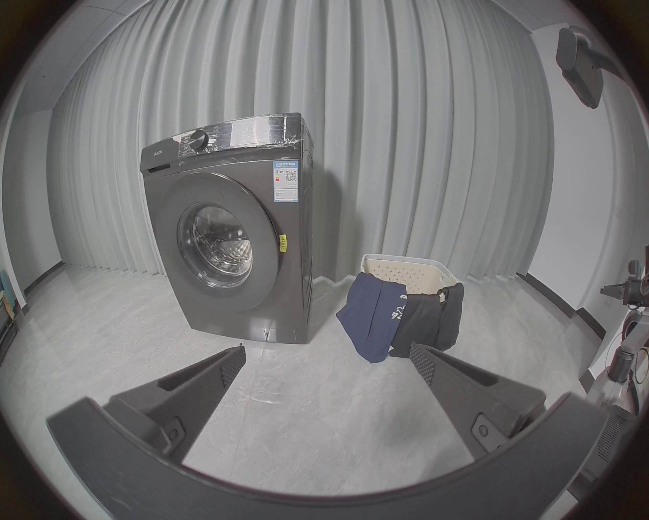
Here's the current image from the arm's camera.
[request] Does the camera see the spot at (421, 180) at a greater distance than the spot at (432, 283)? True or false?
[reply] true
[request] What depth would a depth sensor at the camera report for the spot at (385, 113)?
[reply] 0.741 metres
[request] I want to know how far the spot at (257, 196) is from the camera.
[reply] 0.453 metres
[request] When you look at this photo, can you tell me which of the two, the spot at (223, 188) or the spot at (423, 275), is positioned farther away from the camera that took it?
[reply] the spot at (423, 275)
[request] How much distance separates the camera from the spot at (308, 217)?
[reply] 0.672 metres
